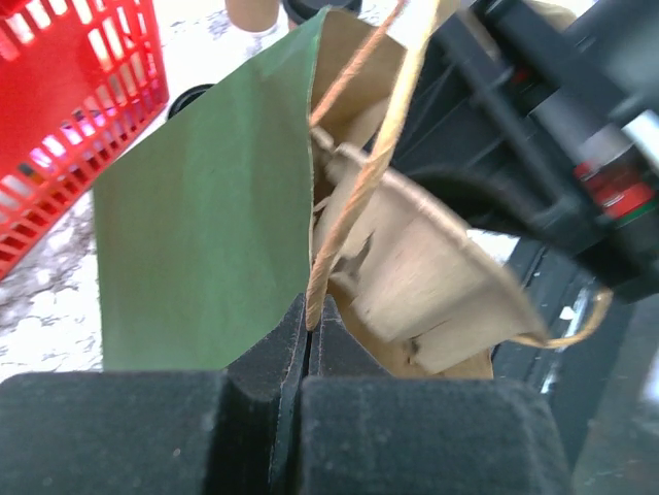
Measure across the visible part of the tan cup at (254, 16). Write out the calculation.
True span ≈ 5.9 cm
Opposite edges: (229, 16), (277, 16)
Span in pixels = 277 - 229 = 48 px
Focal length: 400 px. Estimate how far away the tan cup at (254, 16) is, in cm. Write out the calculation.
Distance = focal length · true span / span in pixels = 400 · 5.9 / 48 = 49.2 cm
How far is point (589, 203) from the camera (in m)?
0.098
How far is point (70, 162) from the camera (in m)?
0.376
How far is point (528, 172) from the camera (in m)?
0.114
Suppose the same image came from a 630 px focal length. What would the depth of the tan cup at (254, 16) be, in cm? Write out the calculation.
Distance = focal length · true span / span in pixels = 630 · 5.9 / 48 = 77.4 cm
